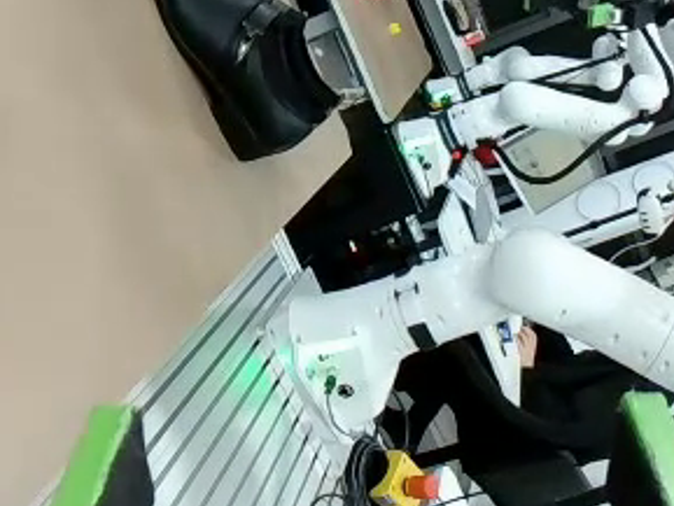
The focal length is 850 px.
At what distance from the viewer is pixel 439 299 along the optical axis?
106.5 centimetres

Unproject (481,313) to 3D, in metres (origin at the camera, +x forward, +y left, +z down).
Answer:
(1.064, -0.183, 0.078)

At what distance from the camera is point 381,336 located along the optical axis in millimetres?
1092

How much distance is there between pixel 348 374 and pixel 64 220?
24.55 inches

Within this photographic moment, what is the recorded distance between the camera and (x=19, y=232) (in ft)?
1.631

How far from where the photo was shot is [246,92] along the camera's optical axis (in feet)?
2.640

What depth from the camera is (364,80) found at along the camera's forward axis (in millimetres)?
2014

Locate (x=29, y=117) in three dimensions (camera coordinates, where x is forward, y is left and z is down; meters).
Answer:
(0.541, 0.208, -0.088)

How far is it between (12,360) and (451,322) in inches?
27.64

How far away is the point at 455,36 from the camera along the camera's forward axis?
3746 millimetres

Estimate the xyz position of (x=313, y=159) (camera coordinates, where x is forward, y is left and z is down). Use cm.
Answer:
(107.0, 3.0, -11.8)

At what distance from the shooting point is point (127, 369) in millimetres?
555

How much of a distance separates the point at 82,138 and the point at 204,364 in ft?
1.243

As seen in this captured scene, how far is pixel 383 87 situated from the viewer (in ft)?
6.990

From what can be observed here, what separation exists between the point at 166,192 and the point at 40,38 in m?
0.169

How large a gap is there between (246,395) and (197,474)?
0.521 ft

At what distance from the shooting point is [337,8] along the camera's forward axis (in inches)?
77.18
